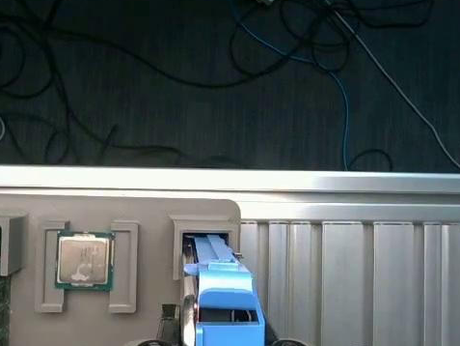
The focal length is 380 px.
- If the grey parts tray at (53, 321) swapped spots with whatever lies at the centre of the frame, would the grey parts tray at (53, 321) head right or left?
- right
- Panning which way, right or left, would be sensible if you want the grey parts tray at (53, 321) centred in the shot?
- left
